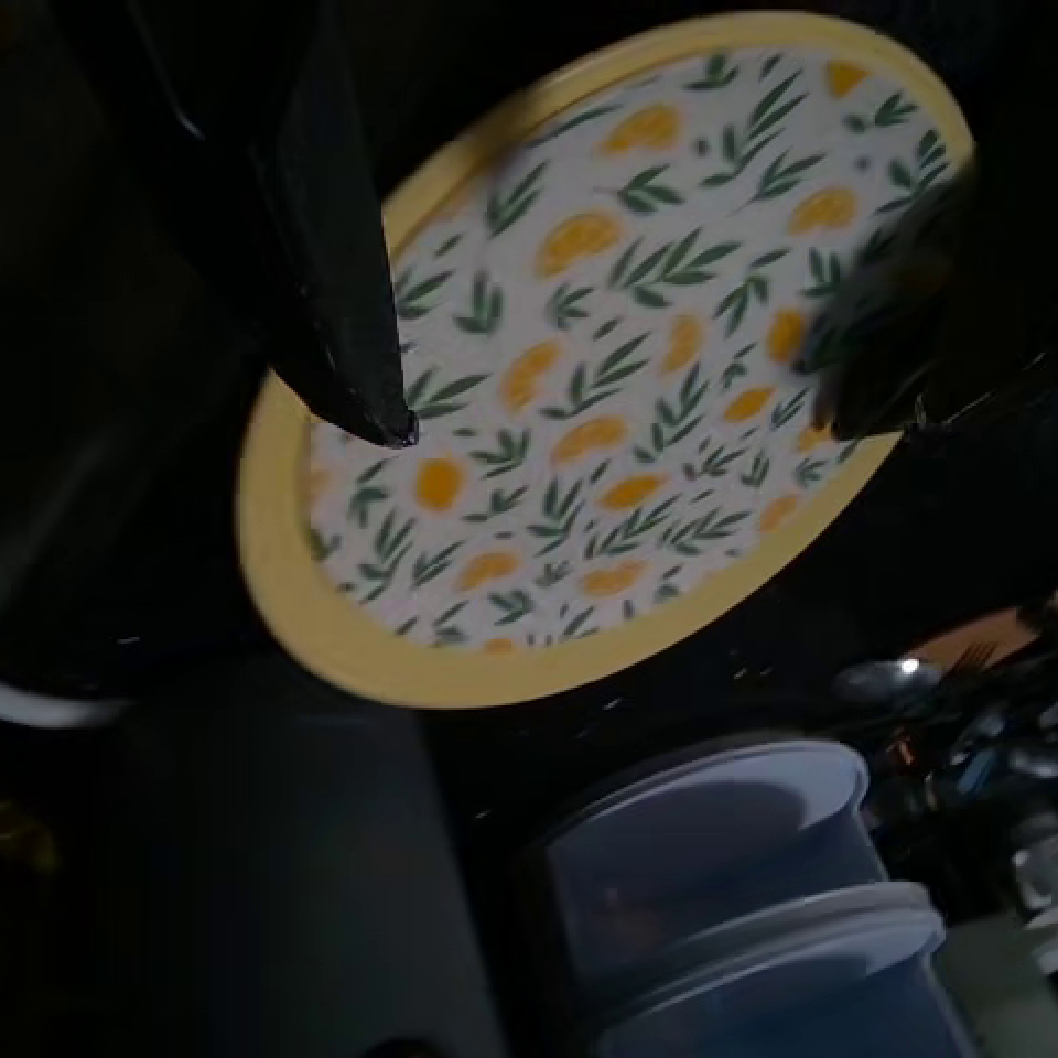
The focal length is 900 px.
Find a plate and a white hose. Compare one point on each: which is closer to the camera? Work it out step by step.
Plate: pixel (640, 258), depth ~ 17.7 cm
White hose: pixel (60, 710), depth ~ 23.0 cm
Depths: 17.7 < 23.0
Answer: plate
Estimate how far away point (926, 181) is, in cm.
19.0
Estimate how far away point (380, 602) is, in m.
0.214
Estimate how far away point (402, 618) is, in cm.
22.1
